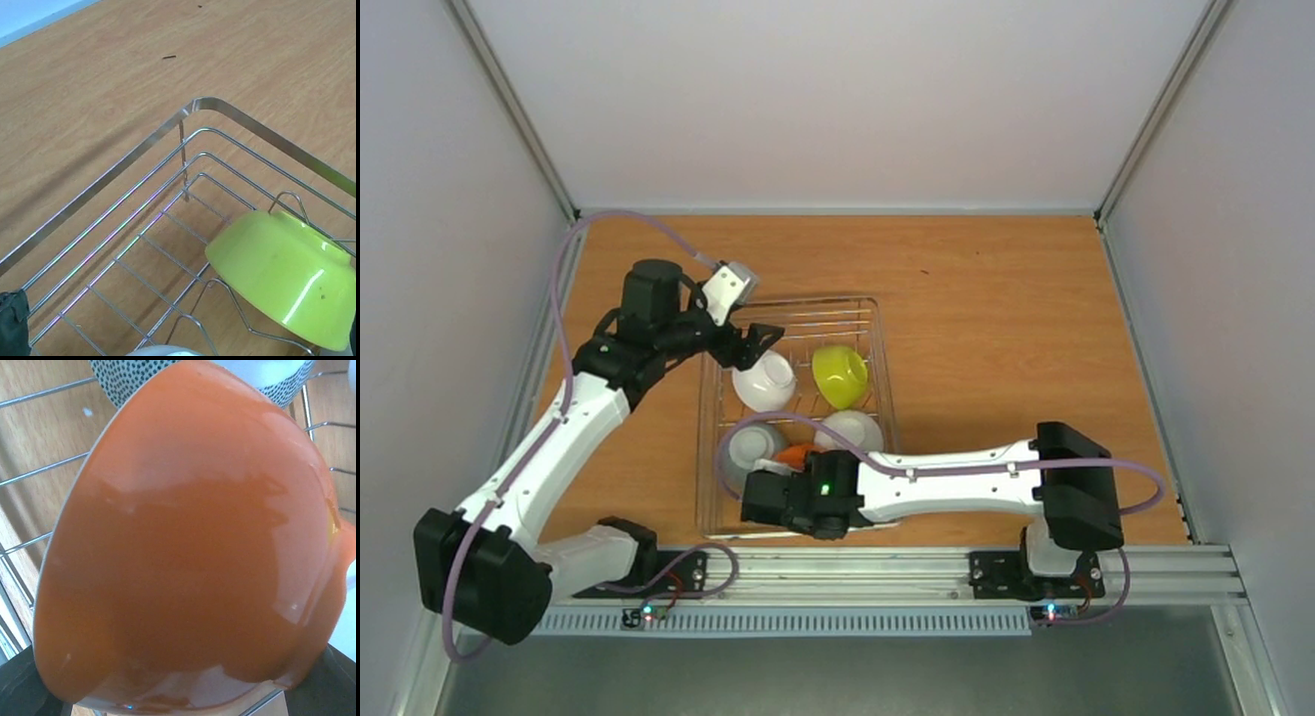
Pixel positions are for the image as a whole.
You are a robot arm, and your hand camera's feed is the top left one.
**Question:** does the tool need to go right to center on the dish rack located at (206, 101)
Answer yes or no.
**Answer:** Yes.

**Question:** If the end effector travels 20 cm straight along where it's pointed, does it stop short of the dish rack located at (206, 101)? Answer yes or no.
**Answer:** Yes.

